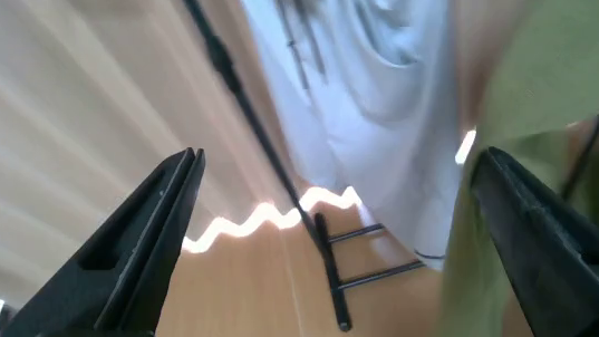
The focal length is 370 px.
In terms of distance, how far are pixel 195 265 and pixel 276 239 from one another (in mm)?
303

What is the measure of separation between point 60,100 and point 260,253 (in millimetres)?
726

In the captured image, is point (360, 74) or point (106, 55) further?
point (106, 55)

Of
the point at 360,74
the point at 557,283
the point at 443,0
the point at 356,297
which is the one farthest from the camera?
the point at 356,297

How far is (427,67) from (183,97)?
23.98 inches

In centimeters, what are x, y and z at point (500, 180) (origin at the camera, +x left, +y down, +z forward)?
(-6.7, 0.4, 12.1)

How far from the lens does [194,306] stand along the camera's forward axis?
1.20 meters

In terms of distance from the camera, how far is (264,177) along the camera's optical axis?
3.723ft

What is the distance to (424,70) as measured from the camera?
17.98 inches

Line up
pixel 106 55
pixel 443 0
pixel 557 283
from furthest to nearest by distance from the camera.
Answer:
pixel 106 55, pixel 443 0, pixel 557 283

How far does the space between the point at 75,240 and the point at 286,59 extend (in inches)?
40.49

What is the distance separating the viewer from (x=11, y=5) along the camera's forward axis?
0.67 m

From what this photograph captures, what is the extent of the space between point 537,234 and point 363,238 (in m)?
1.09

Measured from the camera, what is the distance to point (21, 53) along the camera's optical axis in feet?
2.40

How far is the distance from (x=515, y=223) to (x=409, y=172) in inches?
20.24

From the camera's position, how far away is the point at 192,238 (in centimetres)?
134.3

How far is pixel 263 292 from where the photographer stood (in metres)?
1.15

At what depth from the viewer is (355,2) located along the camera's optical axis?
431mm

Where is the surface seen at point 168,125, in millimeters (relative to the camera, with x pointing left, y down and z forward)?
(329, -109, 928)

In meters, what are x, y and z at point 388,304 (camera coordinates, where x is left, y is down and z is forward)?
(-0.253, 0.385, 1.027)

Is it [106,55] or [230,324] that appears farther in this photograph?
[230,324]

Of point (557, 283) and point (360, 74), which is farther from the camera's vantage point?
point (360, 74)

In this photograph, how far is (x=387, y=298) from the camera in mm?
1036
